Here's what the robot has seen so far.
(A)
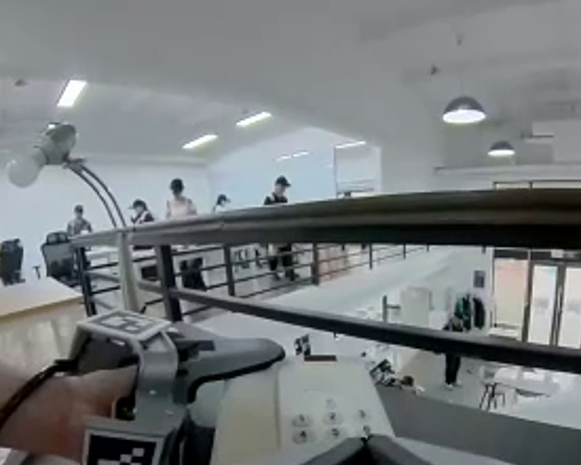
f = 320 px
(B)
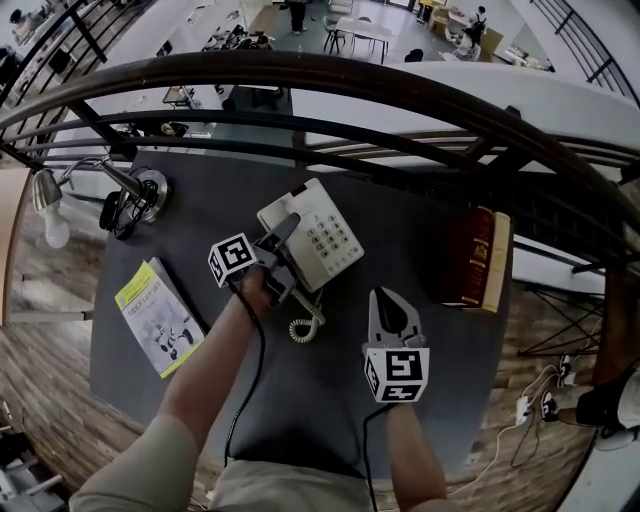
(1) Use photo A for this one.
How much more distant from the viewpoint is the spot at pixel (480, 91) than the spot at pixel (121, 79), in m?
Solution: 2.27 m
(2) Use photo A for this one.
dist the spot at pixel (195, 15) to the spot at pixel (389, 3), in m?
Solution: 2.29 m
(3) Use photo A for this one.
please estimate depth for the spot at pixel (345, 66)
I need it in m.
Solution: 4.50 m
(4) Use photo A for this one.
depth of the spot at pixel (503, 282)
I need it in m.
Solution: 6.90 m
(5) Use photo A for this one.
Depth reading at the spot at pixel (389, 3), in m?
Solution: 3.53 m
